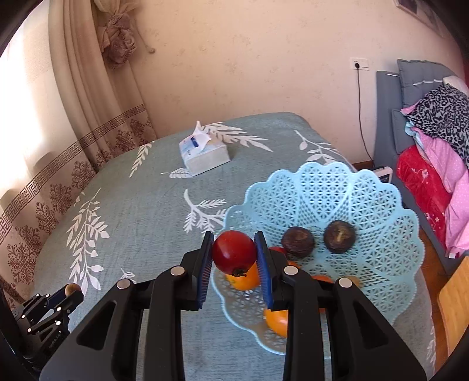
Q: Going by the photo, to move the blue basket seen at (x=315, y=196) to where the red tomato seen at (x=233, y=253) is, would you go right or left?
A: Left
Q: Which way does the red tomato seen at (x=233, y=253) need to move relative to the camera to reach the blue basket seen at (x=315, y=196), farther or closer?
A: Farther
Q: In terms of width, is the red tomato seen at (x=233, y=253) larger than 1.2 cm? Answer yes or no.
A: Yes
